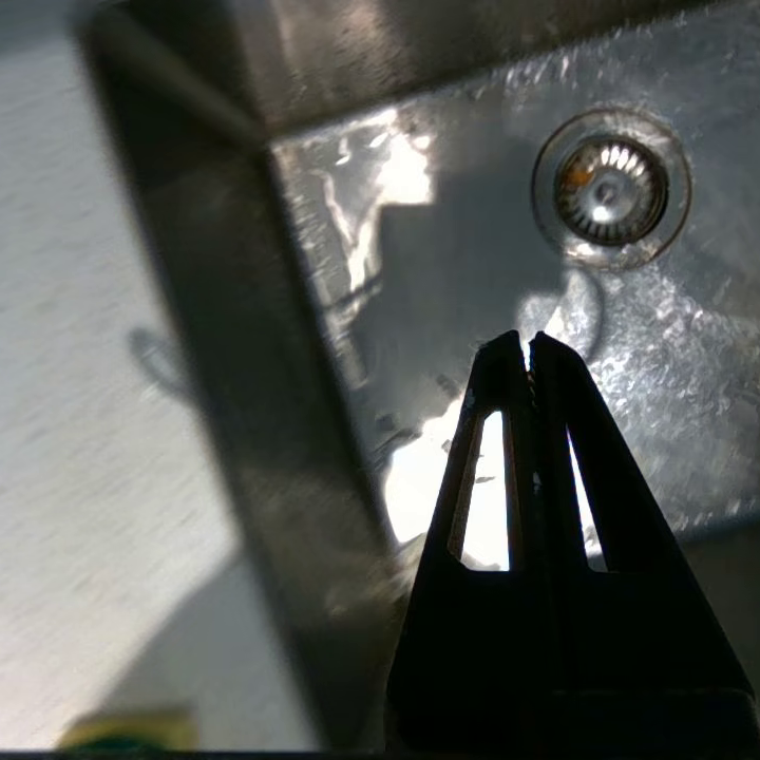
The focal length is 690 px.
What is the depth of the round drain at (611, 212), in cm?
52.3
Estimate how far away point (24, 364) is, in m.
0.31
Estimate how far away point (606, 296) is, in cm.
53.1
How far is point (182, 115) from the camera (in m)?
0.38
